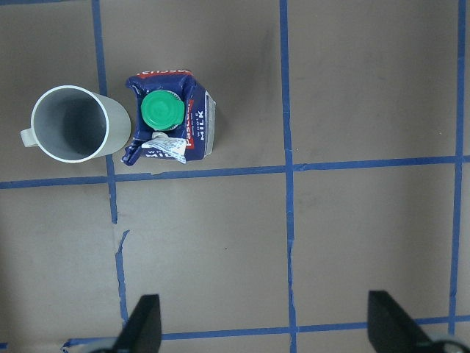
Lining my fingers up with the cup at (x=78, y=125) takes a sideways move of 225 millimeters to the left.
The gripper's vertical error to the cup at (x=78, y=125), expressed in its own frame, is 99 millimeters up.
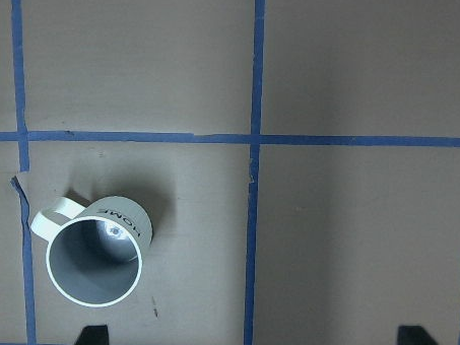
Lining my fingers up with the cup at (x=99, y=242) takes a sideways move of 135 millimeters to the left.
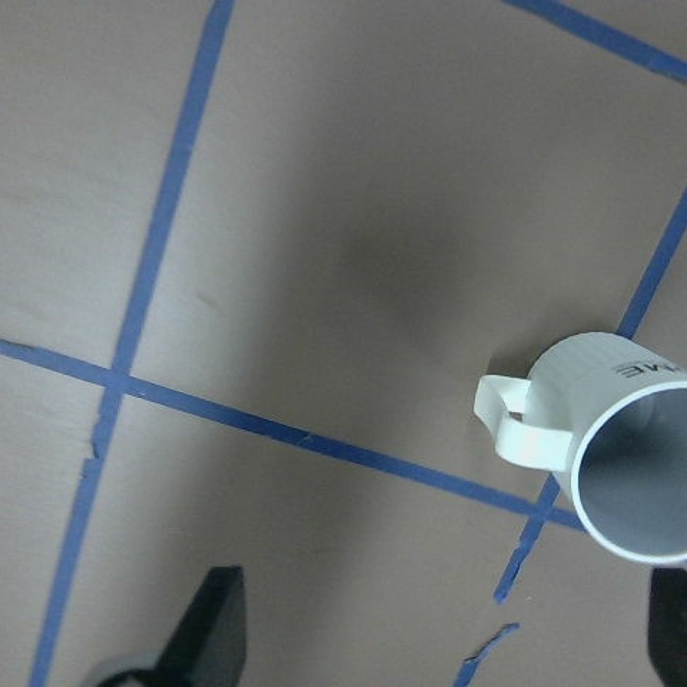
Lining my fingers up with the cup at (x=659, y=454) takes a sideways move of 133 millimeters to the right.
